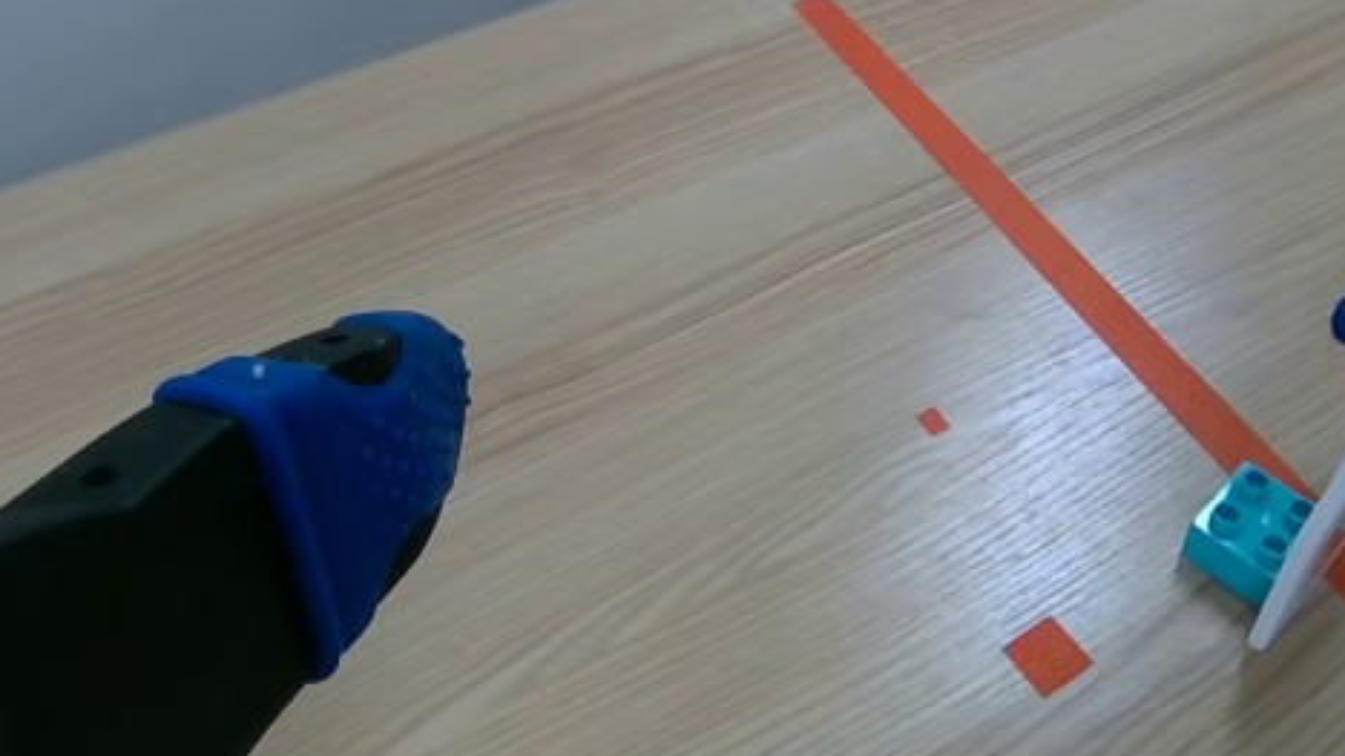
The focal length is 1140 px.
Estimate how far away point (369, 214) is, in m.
0.459
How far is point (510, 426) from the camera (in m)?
0.395
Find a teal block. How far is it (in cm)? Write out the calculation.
Pixel: (1240, 538)
Endpoints: (1217, 579), (1277, 481)
Size in the image = √((1277 − 1217)² + (579 − 481)²) = 115 px
Actual size ≈ 3.7 cm
Distance from the camera = focal length × actual size / size in the image = 1140 × 3.7 / 115 = 36.7 cm
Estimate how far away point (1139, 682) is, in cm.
33.7
